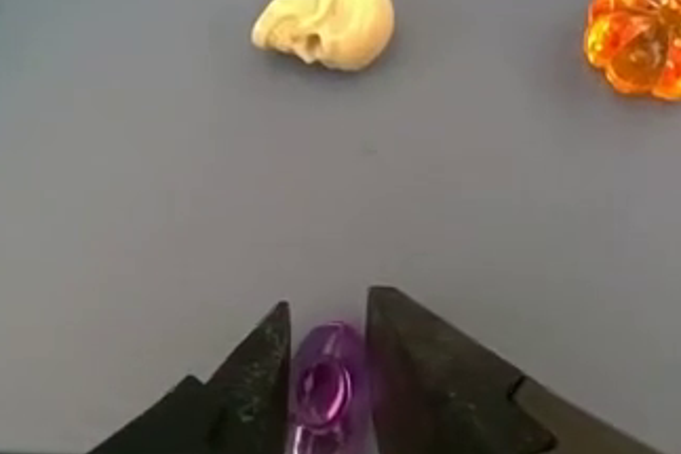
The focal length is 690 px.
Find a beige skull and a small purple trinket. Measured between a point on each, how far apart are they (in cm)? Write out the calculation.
Beige skull: at (329, 26), depth ~ 11.8 cm
Small purple trinket: at (329, 391), depth ~ 10.9 cm
Gap across the image ~ 6.1 cm
Depth gap = 11.8 - 10.9 = 0.9 cm
Total distance = sqrt(gap across the image**2 + depth gap**2) = sqrt(6.1**2 + 0.9**2) = 6.2 cm
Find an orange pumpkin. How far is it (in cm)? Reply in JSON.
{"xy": [667, 15], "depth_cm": 11.0}
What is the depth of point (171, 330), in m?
0.119
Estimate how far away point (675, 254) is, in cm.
10.6
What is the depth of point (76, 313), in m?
0.123
